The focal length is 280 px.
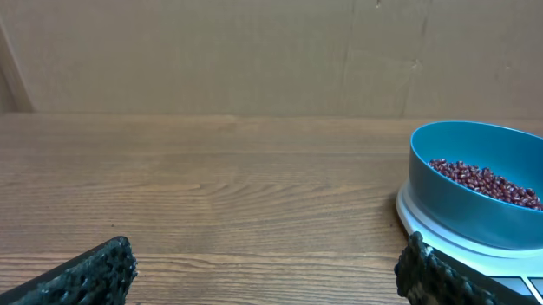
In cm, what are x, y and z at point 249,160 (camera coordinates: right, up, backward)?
(-3.6, -1.3, -45.9)

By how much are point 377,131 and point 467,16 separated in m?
0.274

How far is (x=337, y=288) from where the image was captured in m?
0.266

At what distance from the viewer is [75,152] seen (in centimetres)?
47.5

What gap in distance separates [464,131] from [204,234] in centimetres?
34.2

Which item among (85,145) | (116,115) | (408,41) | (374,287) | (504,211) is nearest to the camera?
(504,211)

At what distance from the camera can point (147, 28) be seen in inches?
21.17

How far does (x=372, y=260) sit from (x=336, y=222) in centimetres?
6.2

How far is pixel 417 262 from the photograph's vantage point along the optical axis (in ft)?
0.283

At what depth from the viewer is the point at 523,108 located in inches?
24.58

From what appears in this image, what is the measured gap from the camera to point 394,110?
0.624m

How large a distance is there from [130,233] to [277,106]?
39.5 cm

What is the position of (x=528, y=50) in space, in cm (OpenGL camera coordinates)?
(51.9, 20.6, -56.4)

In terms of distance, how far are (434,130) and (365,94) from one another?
11.00 inches

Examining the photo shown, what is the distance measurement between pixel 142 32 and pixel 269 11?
0.247m

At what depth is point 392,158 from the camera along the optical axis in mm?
474

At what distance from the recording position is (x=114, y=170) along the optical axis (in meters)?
0.431

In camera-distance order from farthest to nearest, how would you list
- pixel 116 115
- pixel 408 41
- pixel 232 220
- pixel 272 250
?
1. pixel 116 115
2. pixel 408 41
3. pixel 232 220
4. pixel 272 250

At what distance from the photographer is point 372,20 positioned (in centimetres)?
53.5

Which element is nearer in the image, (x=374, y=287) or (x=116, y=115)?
(x=374, y=287)

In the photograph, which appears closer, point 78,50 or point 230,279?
point 230,279

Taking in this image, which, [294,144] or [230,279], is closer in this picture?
[230,279]

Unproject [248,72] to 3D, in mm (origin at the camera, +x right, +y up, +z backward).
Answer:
(-47, 165, -581)
